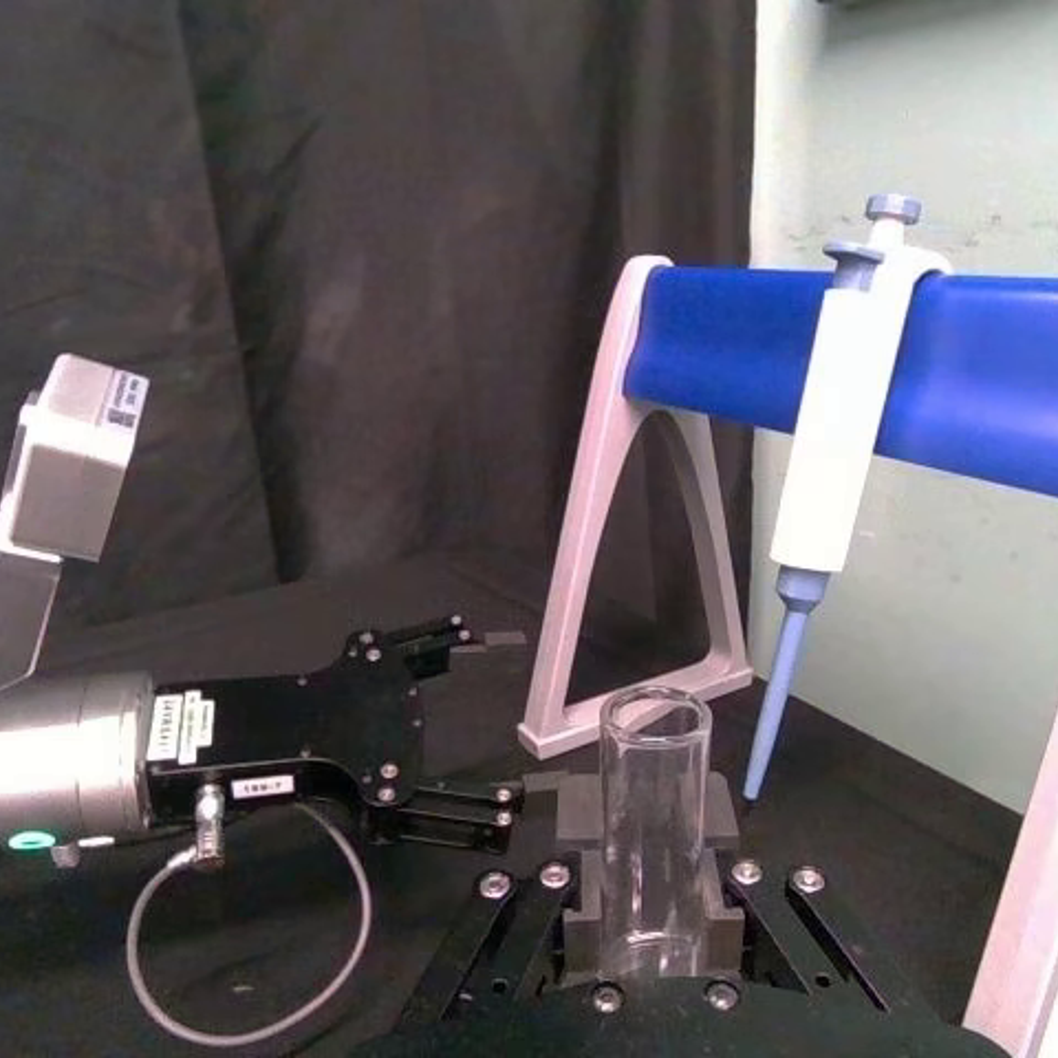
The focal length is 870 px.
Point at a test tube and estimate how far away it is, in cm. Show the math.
Position in the image: (677, 743)
Endpoints: (605, 832), (702, 832)
Apparent size = 702 - 605 = 97 px
Physical size: about 1.5 cm
Distance = focal length * physical size / apparent size = 870 * 1.5 / 97 = 13.5 cm
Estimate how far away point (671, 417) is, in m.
0.490
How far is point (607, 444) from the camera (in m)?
0.471
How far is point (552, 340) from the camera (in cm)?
80.9
